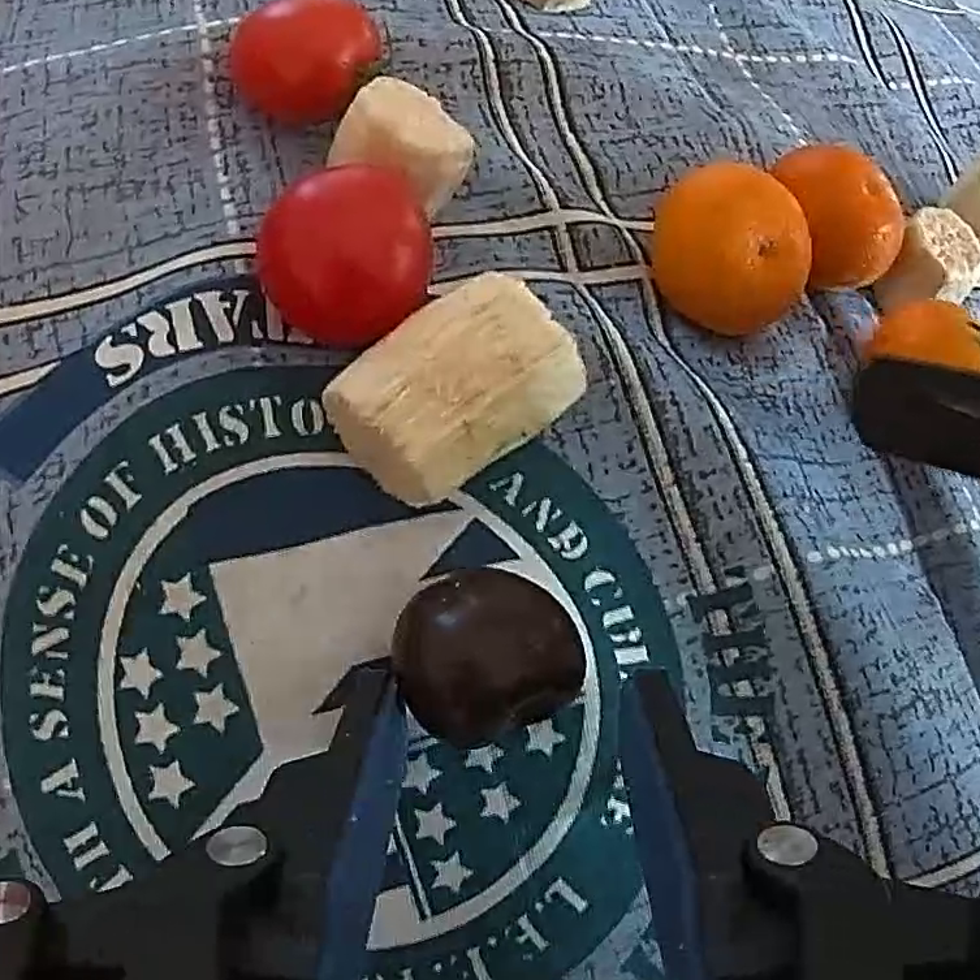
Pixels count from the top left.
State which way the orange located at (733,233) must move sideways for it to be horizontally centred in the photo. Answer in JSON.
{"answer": "left"}

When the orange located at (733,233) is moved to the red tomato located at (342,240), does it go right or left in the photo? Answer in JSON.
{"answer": "left"}

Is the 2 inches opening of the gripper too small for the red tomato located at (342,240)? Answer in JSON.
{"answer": false}

